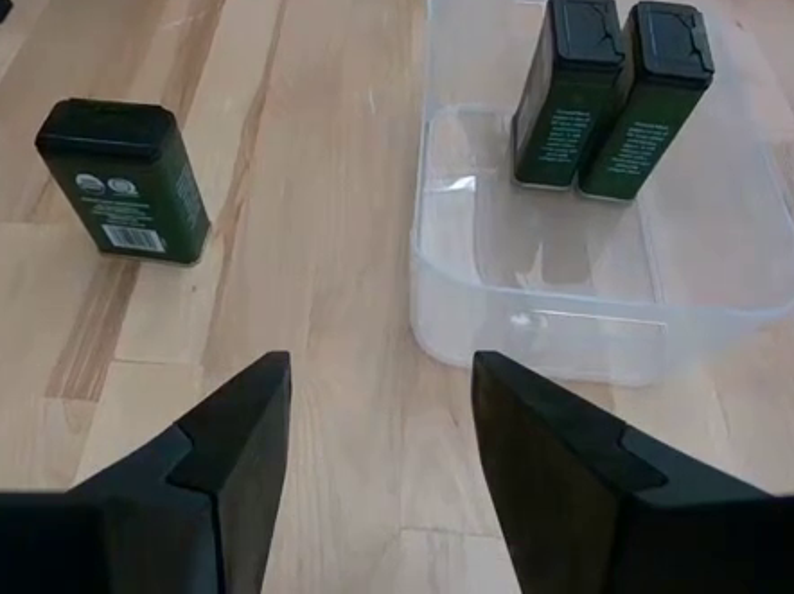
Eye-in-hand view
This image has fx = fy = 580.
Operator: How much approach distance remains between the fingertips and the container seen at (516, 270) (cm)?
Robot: 18.5
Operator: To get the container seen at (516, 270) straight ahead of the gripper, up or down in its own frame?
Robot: down
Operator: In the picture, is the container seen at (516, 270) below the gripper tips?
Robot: no
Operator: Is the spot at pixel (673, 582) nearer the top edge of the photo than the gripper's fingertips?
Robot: no
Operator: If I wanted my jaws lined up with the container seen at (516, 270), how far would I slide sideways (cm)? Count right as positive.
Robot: +8.7
